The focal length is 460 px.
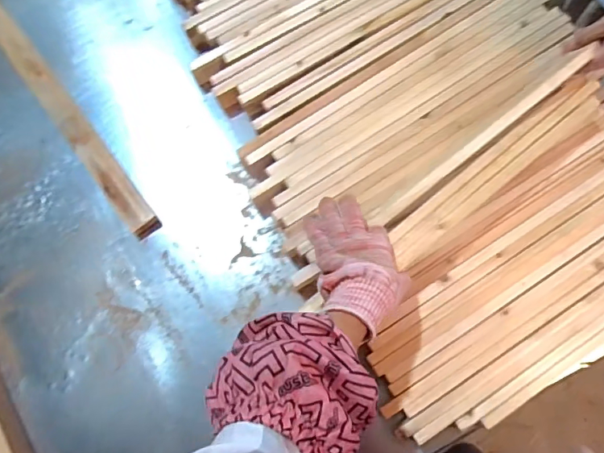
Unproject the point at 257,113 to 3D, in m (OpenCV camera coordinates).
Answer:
(-0.060, -0.156, 0.673)

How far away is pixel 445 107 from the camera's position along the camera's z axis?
0.641m

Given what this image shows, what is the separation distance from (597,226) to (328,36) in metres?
0.448

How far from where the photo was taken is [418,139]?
0.635 m

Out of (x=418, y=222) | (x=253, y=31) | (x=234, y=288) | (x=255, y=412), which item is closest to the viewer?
(x=255, y=412)

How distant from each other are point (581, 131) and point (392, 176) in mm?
257

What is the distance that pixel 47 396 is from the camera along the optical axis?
0.596 meters

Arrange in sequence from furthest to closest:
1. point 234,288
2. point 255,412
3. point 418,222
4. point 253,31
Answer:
point 253,31 → point 234,288 → point 418,222 → point 255,412

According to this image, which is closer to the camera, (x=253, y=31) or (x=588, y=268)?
(x=588, y=268)

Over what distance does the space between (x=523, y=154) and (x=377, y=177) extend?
0.608 ft

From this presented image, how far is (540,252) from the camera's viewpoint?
57.9cm

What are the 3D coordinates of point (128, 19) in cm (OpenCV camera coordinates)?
(-26.0, -31.0, 75.7)

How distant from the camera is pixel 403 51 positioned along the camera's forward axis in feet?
2.184

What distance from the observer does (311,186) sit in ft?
2.051

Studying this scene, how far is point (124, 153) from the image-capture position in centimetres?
68.7

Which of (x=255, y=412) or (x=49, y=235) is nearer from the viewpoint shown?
(x=255, y=412)

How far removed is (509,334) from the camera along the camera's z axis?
0.545m

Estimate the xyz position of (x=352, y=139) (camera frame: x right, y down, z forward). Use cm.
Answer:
(7.0, -11.6, 63.9)

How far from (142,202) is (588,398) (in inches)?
47.81

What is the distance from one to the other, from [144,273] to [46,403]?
20.0 centimetres

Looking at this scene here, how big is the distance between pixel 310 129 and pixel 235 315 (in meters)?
0.271

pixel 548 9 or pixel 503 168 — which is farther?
pixel 548 9

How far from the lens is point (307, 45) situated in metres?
0.676
